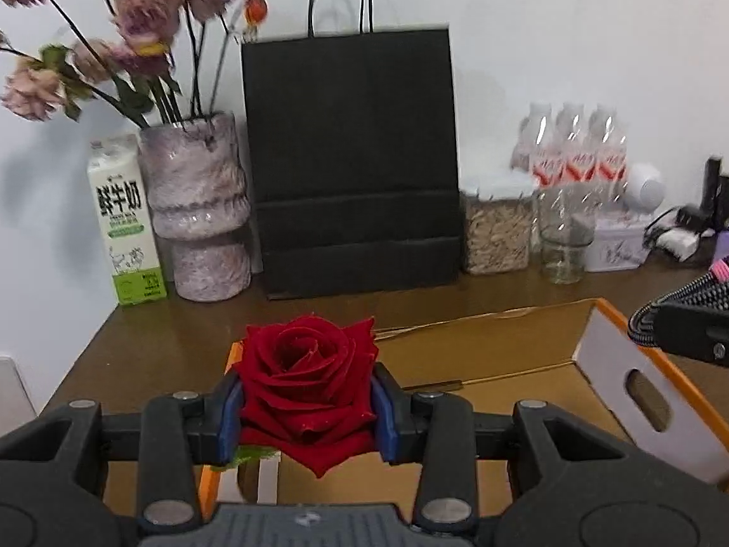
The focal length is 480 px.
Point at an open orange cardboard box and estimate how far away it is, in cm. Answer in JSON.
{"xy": [655, 389], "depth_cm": 29.3}
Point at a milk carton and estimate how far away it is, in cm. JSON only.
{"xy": [125, 226], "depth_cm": 61.9}
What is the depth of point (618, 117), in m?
0.630
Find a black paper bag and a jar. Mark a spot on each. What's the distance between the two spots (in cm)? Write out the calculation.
Black paper bag: pixel (350, 155), depth ≈ 57.0 cm
Jar: pixel (495, 226), depth ≈ 59.6 cm
Gap in the image plane ≈ 21.4 cm
Depth gap = 59.6 - 57.0 = 2.6 cm
Straight-line distance = √(gap in the image plane² + depth gap²) = √(21.4² + 2.6²) = 21.6 cm
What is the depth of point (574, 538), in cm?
4.8
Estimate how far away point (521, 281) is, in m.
0.600
